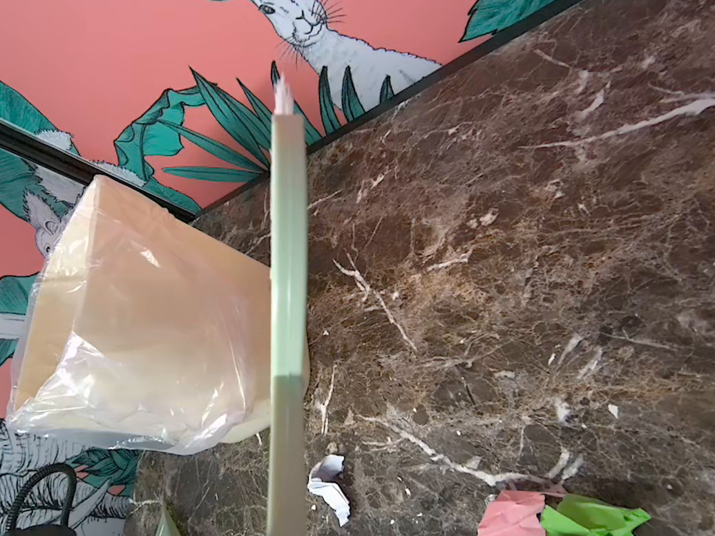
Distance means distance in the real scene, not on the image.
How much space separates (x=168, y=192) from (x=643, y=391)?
834 mm

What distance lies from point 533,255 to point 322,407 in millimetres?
251

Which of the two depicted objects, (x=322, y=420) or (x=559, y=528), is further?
(x=322, y=420)

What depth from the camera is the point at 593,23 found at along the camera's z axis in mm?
435

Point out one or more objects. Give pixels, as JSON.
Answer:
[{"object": "brush", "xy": [287, 307]}]

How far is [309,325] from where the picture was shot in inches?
21.99

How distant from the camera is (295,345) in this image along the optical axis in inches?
3.83

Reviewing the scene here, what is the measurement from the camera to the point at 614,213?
0.369 metres

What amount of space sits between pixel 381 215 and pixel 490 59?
0.173m

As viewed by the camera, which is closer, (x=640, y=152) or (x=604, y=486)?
(x=604, y=486)

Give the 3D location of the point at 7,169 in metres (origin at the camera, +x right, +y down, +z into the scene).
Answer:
(-0.621, -0.164, 0.747)

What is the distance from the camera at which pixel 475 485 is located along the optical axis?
1.191 ft

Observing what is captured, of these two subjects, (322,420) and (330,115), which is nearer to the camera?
(322,420)

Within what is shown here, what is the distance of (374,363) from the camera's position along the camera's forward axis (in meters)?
0.469

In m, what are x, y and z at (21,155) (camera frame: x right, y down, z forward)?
(-0.607, -0.191, 0.766)

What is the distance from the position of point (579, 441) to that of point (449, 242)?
19.2 cm

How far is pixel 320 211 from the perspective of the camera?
617mm

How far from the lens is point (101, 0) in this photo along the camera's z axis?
525 mm
